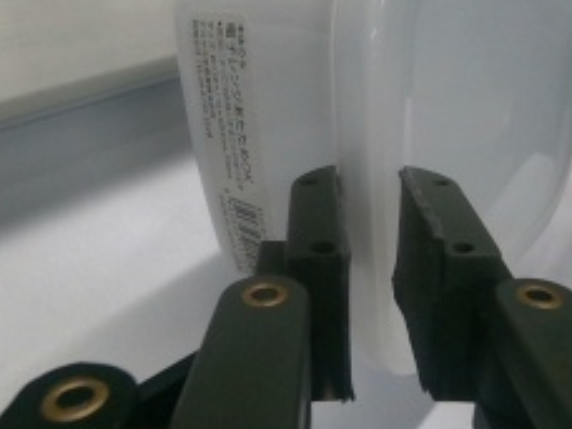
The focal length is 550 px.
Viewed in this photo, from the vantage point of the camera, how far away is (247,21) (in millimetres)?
123

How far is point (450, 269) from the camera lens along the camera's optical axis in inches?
3.11

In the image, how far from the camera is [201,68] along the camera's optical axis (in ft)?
0.458

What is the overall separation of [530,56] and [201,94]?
10.2cm

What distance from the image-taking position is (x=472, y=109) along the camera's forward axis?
159 mm

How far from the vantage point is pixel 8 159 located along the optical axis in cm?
20.8

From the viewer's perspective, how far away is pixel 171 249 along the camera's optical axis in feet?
0.659

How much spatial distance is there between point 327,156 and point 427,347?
56mm

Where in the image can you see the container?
[430,89]

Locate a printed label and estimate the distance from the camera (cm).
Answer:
[234,154], 14.5 cm

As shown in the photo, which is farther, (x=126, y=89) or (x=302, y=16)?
(x=126, y=89)

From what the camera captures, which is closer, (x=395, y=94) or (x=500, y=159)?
(x=395, y=94)

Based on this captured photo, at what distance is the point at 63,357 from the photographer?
0.546ft

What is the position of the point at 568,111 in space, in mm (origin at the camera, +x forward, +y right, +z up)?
(181, 98, 36)

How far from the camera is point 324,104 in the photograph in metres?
0.118

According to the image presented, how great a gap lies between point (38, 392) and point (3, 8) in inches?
8.72

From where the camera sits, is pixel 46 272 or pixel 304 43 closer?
pixel 304 43

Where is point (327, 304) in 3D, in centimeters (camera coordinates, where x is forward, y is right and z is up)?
(8.3, 0.6, -1.4)

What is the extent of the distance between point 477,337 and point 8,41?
217 mm
